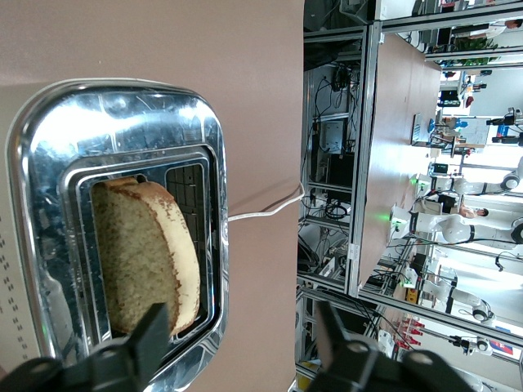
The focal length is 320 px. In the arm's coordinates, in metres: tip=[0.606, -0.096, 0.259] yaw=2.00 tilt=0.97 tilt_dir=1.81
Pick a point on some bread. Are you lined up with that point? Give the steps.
Bread: pixel (148, 255)
Going straight down, the gripper lands at: (190, 289)
Offset right in the image: about -0.010 m
Offset up in the image: about 0.021 m
Image right, in the arm's axes = (cos(yaw), sin(yaw)) = (cos(2.00), sin(2.00)) = (-0.416, 0.909)
Image up, in the arm's axes = (-sin(yaw), cos(yaw)) = (-0.909, -0.416)
Move = offset right * image right + offset up * image up = -0.010 * (-0.416, 0.909) + 0.021 * (-0.909, -0.416) = (-0.015, -0.018) m
Target = tip + move = (0.606, -0.096) + (-0.015, -0.018) = (0.591, -0.114) m
Distance to move = sqrt((-0.015)^2 + (-0.018)^2) = 0.023 m
Lined up (within 0.02 m)? 0.023 >= 0.02, so no
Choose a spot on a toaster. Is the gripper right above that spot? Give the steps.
Toaster: pixel (73, 135)
Going straight down, the gripper lands at: (190, 289)
Offset right in the image: about -0.031 m
Offset up in the image: about 0.090 m
Image right, in the arm's axes = (cos(yaw), sin(yaw)) = (cos(2.00), sin(2.00)) = (-0.416, 0.909)
Image up, in the arm's axes = (-sin(yaw), cos(yaw)) = (-0.909, -0.416)
Move = offset right * image right + offset up * image up = -0.031 * (-0.416, 0.909) + 0.090 * (-0.909, -0.416) = (-0.069, -0.066) m
Target = tip + move = (0.606, -0.096) + (-0.069, -0.066) = (0.537, -0.162) m
Distance to move = sqrt((-0.069)^2 + (-0.066)^2) = 0.095 m
Lined up (within 0.02 m)? 0.095 >= 0.02, so no
